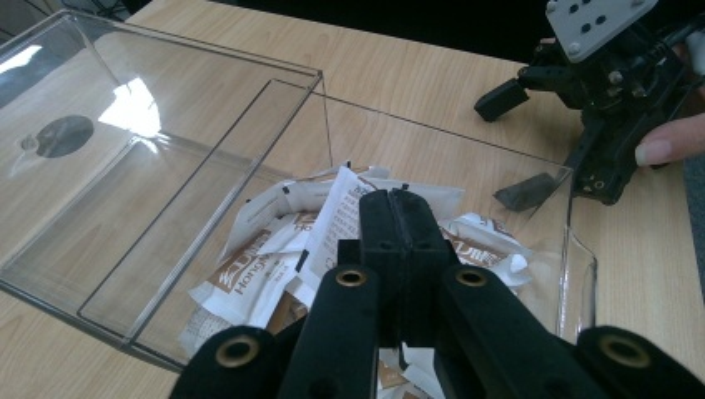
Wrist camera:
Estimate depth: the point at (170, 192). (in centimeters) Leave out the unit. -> 28.6
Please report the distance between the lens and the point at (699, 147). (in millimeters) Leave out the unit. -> 204
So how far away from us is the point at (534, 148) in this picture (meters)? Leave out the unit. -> 0.305
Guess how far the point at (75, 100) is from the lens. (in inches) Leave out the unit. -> 10.2
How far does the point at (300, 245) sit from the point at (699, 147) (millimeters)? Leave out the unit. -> 233
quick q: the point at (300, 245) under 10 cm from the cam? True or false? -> false
